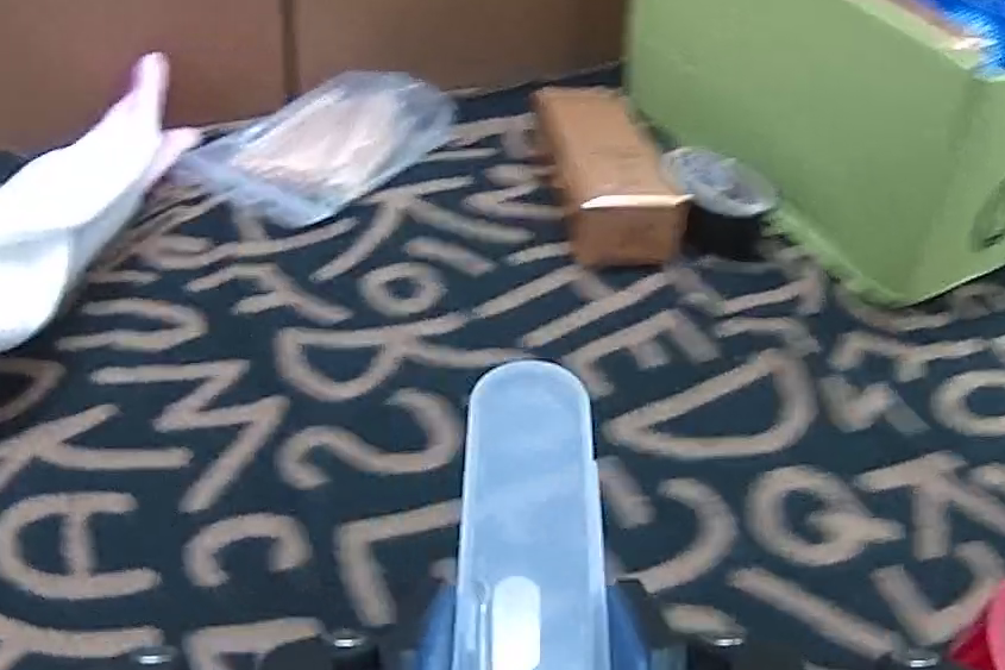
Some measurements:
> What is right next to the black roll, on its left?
A small brown box
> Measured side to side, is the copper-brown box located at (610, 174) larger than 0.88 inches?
Yes
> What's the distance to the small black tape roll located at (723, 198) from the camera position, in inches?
11.1 inches
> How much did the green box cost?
Can't tell from the photo
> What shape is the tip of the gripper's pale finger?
Rounded
